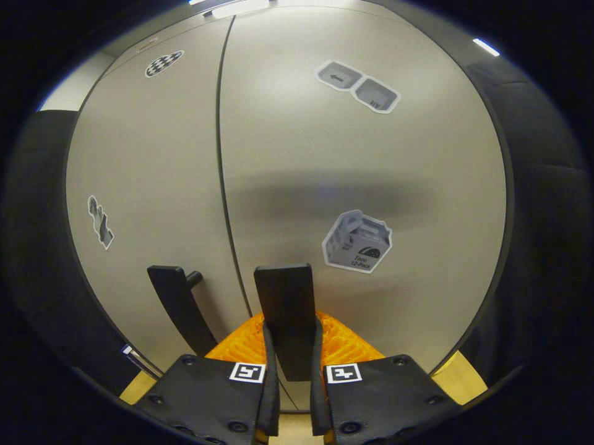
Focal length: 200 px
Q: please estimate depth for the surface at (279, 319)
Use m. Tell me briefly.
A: Maybe 0.098 m.
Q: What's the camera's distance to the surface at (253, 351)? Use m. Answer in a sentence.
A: It's about 0.072 m away.
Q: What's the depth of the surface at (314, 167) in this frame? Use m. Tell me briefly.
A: Looks like 0.145 m.
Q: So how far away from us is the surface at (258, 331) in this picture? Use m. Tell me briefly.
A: Depth: 0.093 m.
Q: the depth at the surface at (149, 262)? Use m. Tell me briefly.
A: Looks like 0.171 m.
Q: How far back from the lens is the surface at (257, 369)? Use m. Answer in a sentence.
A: It's roughly 0.053 m from the lens.
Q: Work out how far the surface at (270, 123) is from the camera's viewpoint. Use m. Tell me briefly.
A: Maybe 0.139 m.
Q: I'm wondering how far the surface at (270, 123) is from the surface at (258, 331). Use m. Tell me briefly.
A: Close to 0.164 m.
